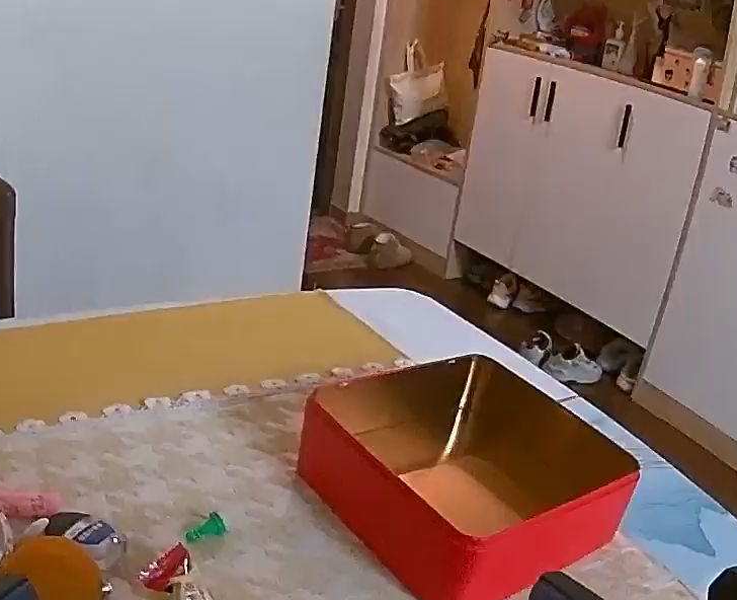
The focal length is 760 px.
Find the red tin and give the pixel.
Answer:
[456,526]

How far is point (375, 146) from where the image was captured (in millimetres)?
3399

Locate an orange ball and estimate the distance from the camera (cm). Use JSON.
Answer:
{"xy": [56, 577], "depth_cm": 35.1}

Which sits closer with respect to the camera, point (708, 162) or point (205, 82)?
point (205, 82)

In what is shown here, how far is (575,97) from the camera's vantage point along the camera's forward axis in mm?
2461

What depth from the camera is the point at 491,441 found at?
24.62 inches

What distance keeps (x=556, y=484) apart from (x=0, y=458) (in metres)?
0.423

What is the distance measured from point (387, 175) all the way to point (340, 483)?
9.637 feet

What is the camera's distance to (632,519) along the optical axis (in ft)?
1.831

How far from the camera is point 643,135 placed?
7.411ft

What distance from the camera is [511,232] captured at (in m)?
2.780

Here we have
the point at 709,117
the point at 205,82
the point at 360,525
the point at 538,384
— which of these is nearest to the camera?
the point at 360,525

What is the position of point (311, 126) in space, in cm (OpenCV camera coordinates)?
(-11.5, -37.0, 158.1)

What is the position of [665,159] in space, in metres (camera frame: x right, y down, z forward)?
(0.921, -0.451, 2.205)

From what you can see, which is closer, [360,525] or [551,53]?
[360,525]

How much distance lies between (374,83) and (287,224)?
185.0cm

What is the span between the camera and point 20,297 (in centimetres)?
133.8

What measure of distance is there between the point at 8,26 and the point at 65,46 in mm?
111

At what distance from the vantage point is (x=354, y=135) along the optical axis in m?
3.392
